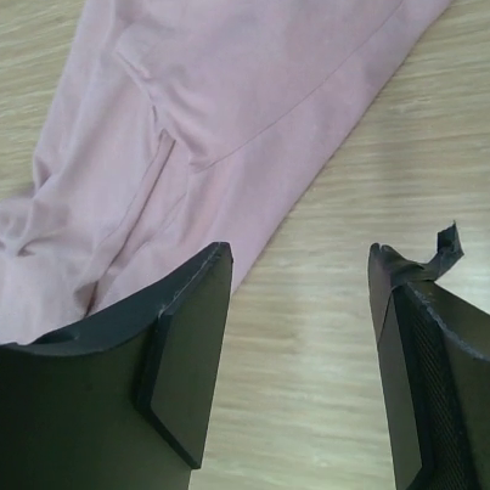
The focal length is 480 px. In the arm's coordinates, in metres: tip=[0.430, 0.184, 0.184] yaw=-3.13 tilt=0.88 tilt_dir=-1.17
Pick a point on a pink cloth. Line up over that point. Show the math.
Pink cloth: at (245, 31)
Spot straight below the gripper: (412, 207)
Error right in the picture ≈ -0.116 m
Error up in the picture ≈ 0.118 m
Picture right, in the arm's axes = (cos(yaw), sin(yaw)) = (cos(-3.13), sin(-3.13)) = (-1.000, -0.012)
Picture up, in the arm's axes = (-sin(yaw), cos(yaw)) = (0.012, -1.000)
Move = error right * picture right + error up * picture up = -0.116 * (-1.000, -0.012) + 0.118 * (0.012, -1.000) = (0.117, -0.117) m
Target = tip + move = (0.430, 0.184) + (0.117, -0.117) = (0.547, 0.067) m
Distance to move = sqrt(0.117^2 + (-0.117)^2) = 0.165 m
Lined up before moving (within 0.02 m)? 0.165 >= 0.02, so no
